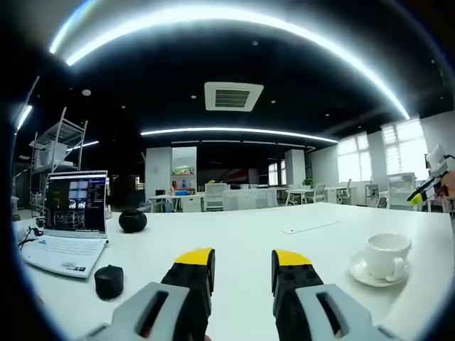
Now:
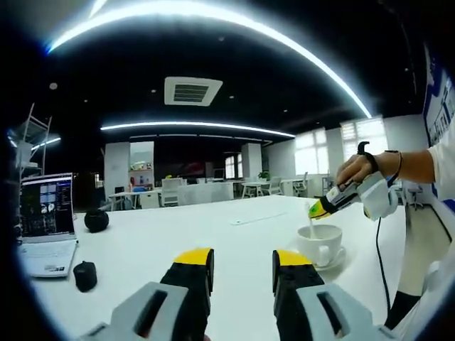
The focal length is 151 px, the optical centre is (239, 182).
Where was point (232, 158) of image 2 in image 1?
[275, 164]
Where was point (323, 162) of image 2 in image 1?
[366, 168]
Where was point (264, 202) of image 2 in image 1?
[314, 210]
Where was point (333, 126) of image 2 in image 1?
[374, 130]
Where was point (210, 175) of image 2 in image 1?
[254, 182]
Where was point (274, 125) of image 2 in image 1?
[316, 130]
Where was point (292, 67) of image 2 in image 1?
[329, 67]
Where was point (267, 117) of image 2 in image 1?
[310, 122]
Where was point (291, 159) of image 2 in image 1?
[335, 166]
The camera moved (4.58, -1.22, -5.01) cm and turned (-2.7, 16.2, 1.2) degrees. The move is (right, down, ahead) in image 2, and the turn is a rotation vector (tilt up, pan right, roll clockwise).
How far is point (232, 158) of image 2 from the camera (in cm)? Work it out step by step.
In image 1: (275, 164)
Lens distortion: small
Corrected for the turn = (275, 164) rotated by (2.7, -16.2, -1.2) degrees = (231, 157)
Shift in x = 231 - 232 = -1 px, too small to triangulate
Depth ~ 608.9 cm
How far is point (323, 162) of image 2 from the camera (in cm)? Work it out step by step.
In image 1: (366, 168)
Lens distortion: too large to triangulate
Depth ~ 473.1 cm
